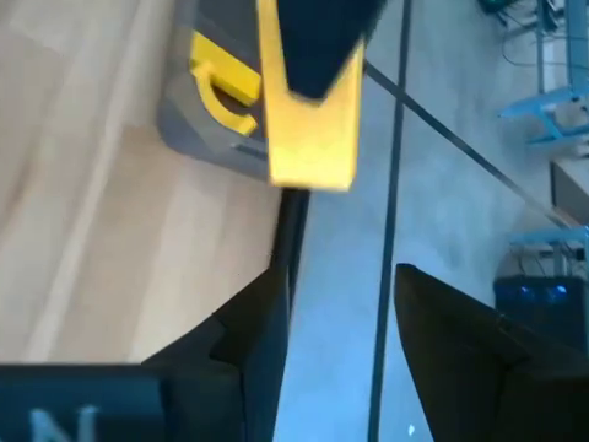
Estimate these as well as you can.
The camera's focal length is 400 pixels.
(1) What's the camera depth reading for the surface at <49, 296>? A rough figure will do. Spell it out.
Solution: Ten inches.
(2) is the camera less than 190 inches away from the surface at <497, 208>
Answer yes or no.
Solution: Yes.
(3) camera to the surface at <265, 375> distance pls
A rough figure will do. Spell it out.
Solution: Three inches.
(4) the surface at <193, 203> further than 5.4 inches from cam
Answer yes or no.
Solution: Yes.
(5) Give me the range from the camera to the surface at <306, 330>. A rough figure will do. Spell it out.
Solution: Fifty-seven inches.
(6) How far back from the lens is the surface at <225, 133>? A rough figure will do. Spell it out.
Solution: Eleven inches.
